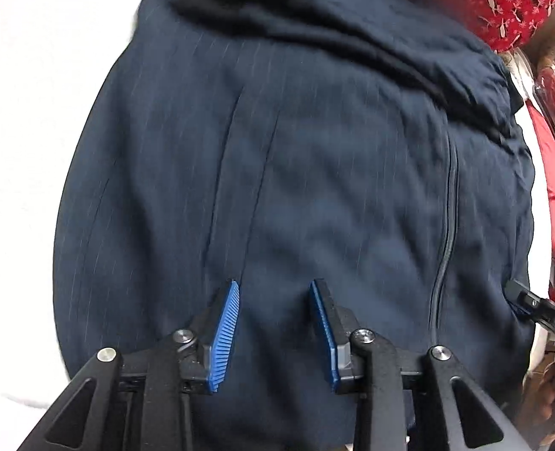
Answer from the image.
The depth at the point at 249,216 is 12.3 centimeters.
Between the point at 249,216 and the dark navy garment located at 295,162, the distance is 3.6 centimeters.
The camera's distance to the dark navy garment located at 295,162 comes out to 13.0 centimeters.
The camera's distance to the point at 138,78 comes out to 11.8 centimeters.
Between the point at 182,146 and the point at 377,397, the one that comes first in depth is the point at 377,397.
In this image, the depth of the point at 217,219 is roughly 12.1 centimeters.
